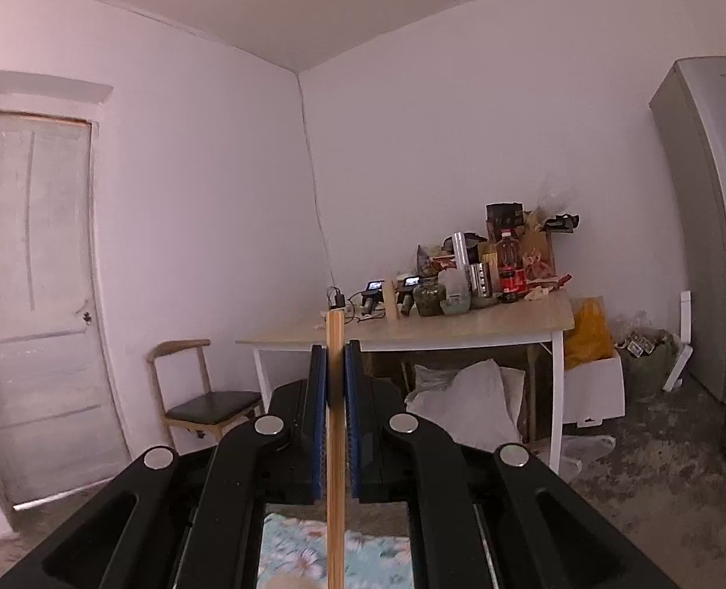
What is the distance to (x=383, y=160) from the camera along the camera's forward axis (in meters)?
2.402

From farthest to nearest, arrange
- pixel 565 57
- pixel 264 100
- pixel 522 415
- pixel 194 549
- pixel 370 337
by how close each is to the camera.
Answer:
pixel 264 100 > pixel 565 57 > pixel 522 415 > pixel 370 337 > pixel 194 549

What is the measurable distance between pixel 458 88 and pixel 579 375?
6.228 feet

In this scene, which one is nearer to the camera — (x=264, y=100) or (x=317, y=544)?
(x=317, y=544)

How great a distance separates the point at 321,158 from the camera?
2690mm

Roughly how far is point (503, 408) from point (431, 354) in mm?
595

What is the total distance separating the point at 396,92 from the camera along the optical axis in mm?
2299

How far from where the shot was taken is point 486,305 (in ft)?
4.276

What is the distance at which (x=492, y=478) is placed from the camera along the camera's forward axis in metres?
0.067

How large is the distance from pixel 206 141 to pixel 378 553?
2.229 m

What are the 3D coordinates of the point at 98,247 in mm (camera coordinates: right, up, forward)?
(-1246, 205, 1351)

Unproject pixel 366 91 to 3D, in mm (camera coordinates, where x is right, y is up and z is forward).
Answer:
(50, 1542, 2422)

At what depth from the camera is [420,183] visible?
2273mm

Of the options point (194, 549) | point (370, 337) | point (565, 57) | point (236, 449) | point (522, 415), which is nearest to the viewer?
point (194, 549)

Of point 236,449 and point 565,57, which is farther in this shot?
point 565,57

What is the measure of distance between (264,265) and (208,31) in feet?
5.823

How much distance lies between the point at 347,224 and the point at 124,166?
160.0 centimetres

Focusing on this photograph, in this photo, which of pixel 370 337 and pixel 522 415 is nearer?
pixel 370 337

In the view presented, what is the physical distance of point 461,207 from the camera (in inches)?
84.43

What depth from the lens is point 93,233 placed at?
4.532 ft

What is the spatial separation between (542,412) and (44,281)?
2.475m

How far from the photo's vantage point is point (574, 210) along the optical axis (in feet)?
5.861

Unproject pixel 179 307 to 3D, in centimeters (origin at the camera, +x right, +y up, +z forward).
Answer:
(-94.4, -8.0, 168.9)
